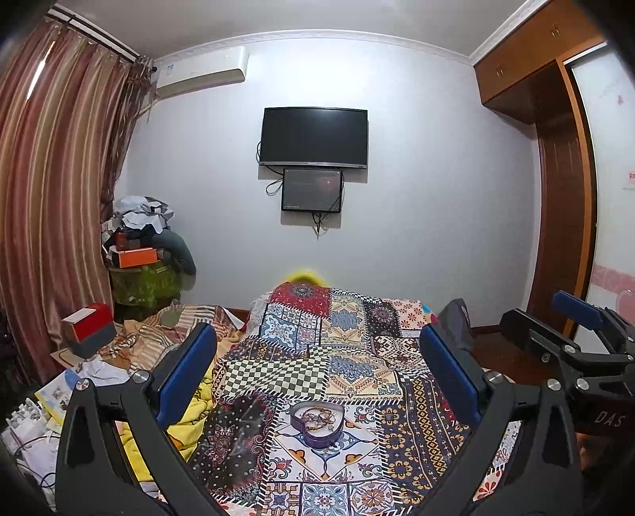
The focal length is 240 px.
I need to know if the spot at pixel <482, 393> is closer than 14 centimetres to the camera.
Yes.
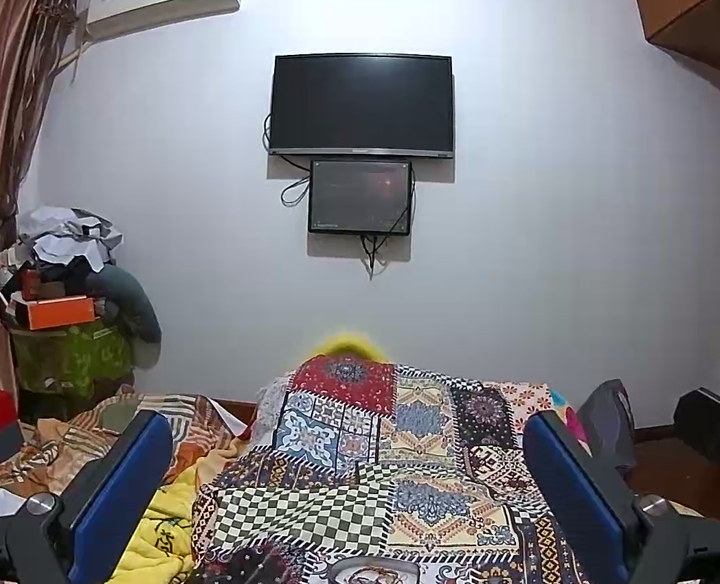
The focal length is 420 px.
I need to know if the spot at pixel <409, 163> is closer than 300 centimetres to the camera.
Yes.
